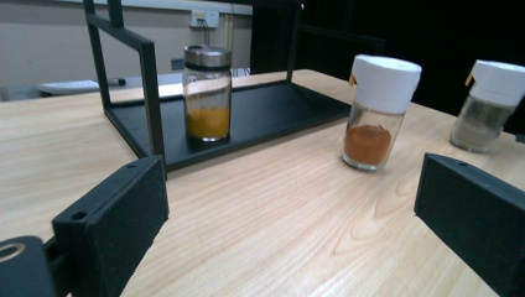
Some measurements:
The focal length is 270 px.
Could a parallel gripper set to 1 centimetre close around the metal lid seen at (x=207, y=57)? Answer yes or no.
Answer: no
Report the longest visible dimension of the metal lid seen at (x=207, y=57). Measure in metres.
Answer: Estimated 0.058 metres.
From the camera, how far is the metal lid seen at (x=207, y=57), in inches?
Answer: Somewhere near 13.2 inches.
